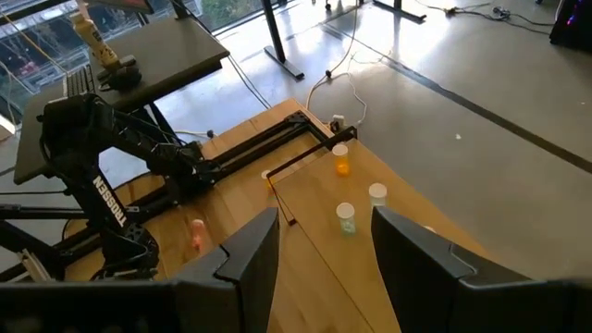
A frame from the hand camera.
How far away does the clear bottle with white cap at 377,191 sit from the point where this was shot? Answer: 0.451 metres
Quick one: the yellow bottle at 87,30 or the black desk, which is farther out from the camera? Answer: the black desk
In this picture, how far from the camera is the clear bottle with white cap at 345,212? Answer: 0.439 metres
